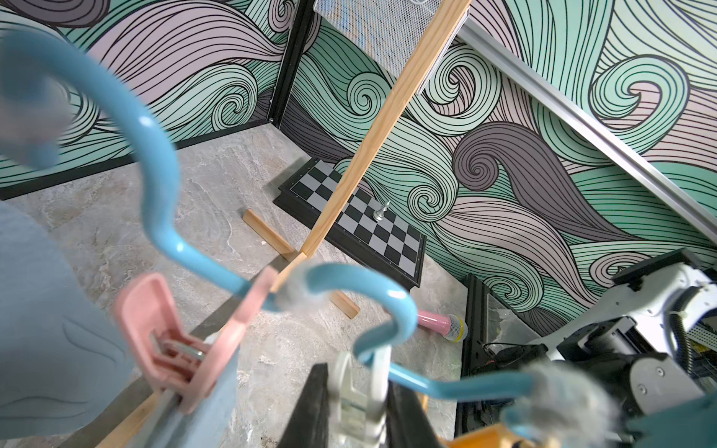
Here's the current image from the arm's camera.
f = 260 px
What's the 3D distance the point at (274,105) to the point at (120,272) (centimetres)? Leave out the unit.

57.2

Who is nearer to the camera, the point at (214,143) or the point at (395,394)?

point at (395,394)

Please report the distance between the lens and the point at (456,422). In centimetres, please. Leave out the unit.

44.6

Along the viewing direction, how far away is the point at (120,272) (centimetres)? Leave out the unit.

34.0

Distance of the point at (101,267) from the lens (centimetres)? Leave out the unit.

33.2

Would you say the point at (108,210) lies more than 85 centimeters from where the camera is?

no

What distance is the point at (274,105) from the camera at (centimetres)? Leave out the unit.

75.6

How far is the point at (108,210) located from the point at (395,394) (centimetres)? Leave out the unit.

49.7

